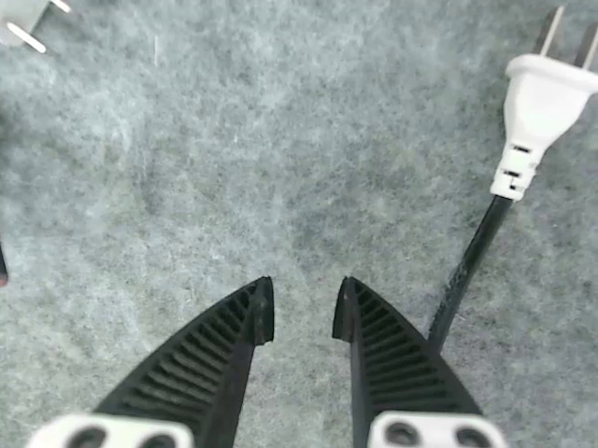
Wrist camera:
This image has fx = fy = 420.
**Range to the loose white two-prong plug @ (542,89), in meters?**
0.120 m.

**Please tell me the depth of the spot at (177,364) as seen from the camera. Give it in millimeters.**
87 mm.

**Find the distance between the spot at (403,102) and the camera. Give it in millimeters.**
132 mm.

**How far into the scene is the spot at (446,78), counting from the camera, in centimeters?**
13.0 cm.

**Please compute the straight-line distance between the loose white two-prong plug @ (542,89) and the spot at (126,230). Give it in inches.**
5.3 in.

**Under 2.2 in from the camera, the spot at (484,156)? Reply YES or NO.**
NO.

